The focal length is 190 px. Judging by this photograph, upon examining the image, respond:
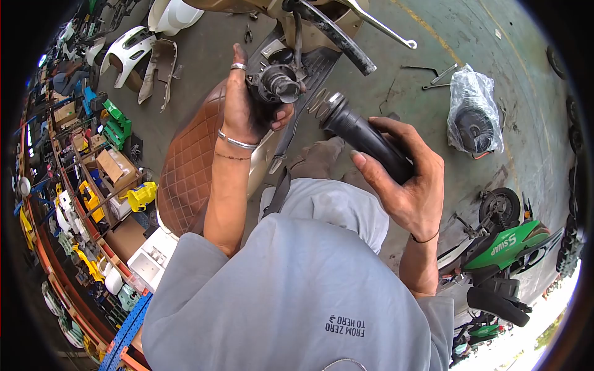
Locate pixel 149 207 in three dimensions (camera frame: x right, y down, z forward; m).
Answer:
(-1.885, 0.184, 1.834)

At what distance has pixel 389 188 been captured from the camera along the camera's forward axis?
0.167 metres

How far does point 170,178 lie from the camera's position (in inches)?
24.39

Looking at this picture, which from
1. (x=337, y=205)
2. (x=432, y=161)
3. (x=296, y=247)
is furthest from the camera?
(x=337, y=205)

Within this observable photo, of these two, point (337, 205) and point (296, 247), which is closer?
point (296, 247)

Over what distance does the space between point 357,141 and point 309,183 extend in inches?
12.89

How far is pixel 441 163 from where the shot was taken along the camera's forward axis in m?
0.153

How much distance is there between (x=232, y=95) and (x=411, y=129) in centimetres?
19.9

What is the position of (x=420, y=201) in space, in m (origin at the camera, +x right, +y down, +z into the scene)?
(0.116, 0.008, 0.156)

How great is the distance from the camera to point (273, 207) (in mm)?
439

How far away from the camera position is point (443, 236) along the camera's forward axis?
4.559 ft

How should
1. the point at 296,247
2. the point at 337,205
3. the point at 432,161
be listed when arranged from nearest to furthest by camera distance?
the point at 432,161, the point at 296,247, the point at 337,205

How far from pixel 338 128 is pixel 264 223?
20.1cm

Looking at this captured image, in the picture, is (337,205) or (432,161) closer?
(432,161)

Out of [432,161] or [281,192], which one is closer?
[432,161]

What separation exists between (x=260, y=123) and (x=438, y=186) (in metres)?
0.232

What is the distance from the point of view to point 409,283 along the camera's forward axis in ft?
0.953

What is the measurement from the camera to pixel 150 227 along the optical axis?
2081 millimetres

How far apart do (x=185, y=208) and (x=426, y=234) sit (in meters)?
0.760

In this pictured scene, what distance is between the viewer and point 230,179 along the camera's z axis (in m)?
0.273

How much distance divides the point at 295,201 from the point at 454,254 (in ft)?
4.532

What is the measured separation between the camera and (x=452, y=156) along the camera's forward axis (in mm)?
1012

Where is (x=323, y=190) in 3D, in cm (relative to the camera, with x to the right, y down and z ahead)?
(5.8, -0.6, 45.6)
